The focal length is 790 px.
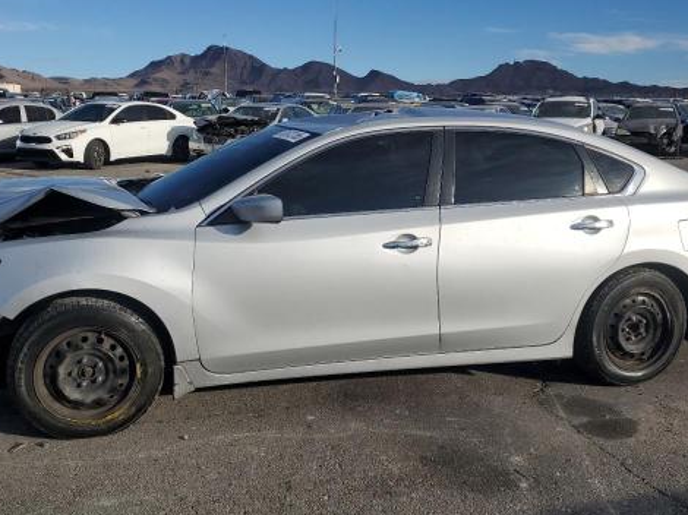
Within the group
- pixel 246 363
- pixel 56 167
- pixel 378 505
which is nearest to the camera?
pixel 378 505

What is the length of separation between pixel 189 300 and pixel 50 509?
1157mm

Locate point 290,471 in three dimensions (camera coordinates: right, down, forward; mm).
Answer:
(-248, 995, 3639)

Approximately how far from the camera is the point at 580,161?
465 centimetres

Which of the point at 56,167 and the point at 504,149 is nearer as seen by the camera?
the point at 504,149

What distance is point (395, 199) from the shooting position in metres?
4.26

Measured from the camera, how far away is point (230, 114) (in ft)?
68.6

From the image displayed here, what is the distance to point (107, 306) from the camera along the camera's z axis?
381 cm

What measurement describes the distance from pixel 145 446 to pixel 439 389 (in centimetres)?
174

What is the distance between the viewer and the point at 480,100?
143ft

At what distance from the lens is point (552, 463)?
3.77 meters

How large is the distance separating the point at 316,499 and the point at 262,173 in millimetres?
1696

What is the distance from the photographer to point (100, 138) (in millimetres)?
17501

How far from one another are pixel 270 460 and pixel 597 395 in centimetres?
205

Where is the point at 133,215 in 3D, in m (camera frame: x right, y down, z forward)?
(-1.10, -0.22, 4.09)

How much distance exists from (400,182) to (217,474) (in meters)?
1.81

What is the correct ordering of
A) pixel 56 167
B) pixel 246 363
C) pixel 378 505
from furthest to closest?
1. pixel 56 167
2. pixel 246 363
3. pixel 378 505

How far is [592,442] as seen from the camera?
4.01m

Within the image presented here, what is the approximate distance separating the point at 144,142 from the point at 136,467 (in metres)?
15.9

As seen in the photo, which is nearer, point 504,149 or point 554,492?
point 554,492

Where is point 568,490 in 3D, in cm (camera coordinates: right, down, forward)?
(99, 103, 350)

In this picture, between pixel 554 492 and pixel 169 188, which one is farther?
pixel 169 188

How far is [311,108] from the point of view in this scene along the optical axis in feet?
90.6
